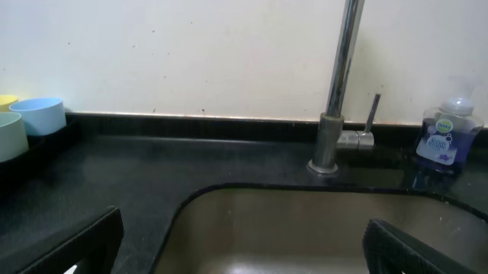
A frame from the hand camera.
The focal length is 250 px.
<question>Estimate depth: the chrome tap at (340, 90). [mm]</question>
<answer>370 mm</answer>
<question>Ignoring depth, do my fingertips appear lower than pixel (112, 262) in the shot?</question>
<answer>no</answer>
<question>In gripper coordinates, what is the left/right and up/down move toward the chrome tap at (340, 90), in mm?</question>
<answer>right by 139 mm, down by 36 mm</answer>
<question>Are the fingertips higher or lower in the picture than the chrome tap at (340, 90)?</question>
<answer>lower</answer>
